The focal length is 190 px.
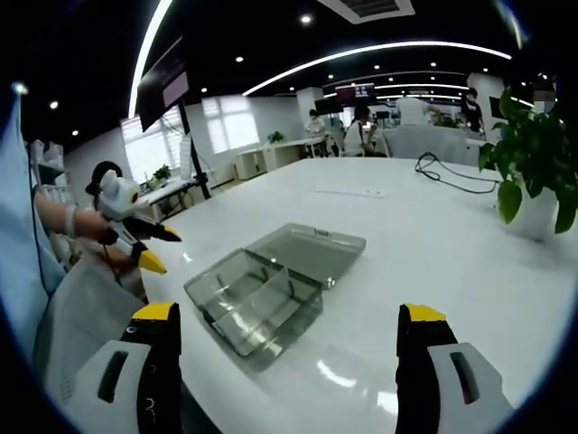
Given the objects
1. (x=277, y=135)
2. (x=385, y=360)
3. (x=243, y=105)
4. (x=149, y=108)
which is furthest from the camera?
(x=243, y=105)

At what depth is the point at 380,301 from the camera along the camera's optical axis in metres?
0.204

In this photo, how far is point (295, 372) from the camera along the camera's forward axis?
0.482 ft

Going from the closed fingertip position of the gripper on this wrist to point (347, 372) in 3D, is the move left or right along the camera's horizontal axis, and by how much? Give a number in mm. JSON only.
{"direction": "right", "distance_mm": 52}

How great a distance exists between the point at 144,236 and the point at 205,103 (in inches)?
205.71

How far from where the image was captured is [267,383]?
0.455ft

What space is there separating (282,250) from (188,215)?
567 mm

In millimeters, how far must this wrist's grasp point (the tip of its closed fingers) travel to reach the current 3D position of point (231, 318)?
93

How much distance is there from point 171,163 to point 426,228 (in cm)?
491.8

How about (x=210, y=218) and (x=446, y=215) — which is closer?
(x=446, y=215)

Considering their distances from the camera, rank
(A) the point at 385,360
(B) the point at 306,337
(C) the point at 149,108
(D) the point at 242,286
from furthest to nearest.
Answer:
(C) the point at 149,108
(D) the point at 242,286
(B) the point at 306,337
(A) the point at 385,360

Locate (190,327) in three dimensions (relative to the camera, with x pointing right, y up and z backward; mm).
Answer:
(-142, -152, -215)

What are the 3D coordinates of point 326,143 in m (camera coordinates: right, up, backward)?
(0.832, 1.757, -4.015)

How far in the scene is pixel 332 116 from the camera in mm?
3396

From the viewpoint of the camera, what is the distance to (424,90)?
3.815 m

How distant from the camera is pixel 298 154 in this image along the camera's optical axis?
4.227 meters

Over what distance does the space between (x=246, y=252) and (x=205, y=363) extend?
0.595ft

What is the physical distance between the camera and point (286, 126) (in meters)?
5.757

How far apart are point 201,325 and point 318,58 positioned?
5021 millimetres

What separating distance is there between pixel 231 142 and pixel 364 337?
537.3cm

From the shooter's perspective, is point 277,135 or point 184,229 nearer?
point 184,229

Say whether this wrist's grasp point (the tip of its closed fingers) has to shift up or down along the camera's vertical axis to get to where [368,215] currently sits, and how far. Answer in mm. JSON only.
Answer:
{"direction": "up", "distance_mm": 74}

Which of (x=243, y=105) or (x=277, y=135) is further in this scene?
(x=243, y=105)

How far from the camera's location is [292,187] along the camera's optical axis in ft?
2.375

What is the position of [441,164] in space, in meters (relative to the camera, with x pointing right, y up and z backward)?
(0.735, 0.276, -0.680)

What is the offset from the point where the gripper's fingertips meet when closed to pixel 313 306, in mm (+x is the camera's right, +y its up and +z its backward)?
(22, -30, -67)

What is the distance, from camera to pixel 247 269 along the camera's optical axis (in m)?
0.310
